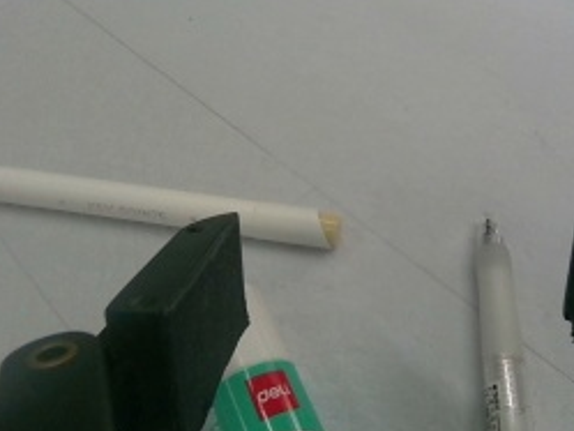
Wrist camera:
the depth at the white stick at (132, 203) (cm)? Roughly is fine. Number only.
18
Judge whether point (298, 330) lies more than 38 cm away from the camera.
No.
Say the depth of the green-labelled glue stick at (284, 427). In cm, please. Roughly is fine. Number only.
11
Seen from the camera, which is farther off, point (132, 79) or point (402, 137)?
point (132, 79)
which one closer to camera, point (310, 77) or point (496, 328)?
point (496, 328)
